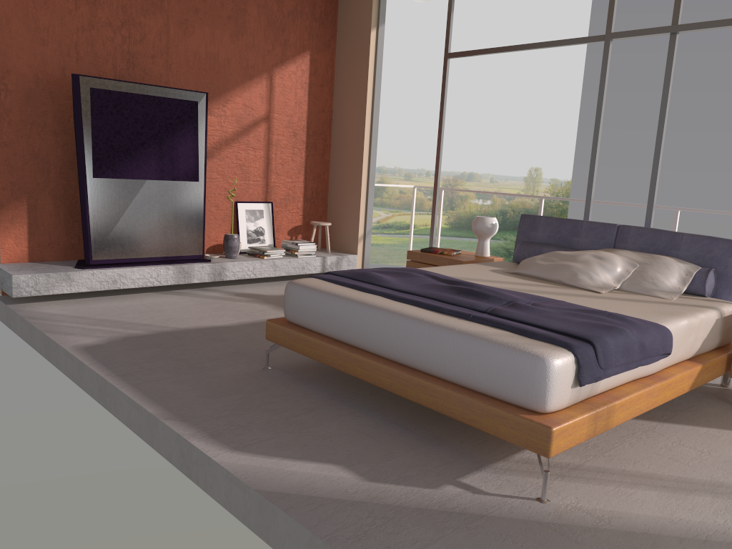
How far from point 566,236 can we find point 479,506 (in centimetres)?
299

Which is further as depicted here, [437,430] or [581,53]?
[581,53]

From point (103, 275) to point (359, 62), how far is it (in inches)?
142

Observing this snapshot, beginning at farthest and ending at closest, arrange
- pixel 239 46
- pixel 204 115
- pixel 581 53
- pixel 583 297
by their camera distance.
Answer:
pixel 581 53 → pixel 239 46 → pixel 204 115 → pixel 583 297

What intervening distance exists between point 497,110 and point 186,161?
19.7 meters

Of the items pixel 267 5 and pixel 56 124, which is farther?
pixel 267 5

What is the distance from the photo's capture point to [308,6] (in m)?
6.94

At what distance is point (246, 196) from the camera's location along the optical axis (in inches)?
268

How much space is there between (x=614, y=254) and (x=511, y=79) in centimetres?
2084

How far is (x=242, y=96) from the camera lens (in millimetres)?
6577

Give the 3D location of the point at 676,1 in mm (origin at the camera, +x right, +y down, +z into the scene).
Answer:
(2286, -2007, 4666)

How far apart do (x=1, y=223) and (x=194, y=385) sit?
2909 mm

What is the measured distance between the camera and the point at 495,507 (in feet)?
7.94

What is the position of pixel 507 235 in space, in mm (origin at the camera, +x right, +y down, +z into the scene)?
(5459, -1506, 24510)

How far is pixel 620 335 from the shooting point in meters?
2.82

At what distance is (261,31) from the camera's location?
660 cm

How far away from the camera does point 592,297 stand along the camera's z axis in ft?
12.4

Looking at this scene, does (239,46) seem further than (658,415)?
Yes

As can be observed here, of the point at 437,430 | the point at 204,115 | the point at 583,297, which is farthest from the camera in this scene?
the point at 204,115

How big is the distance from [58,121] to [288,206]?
2539mm

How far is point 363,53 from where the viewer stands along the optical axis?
695 cm

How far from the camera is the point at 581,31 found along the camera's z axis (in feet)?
76.7

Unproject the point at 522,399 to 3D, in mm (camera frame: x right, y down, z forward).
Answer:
(638, 510, 2579)
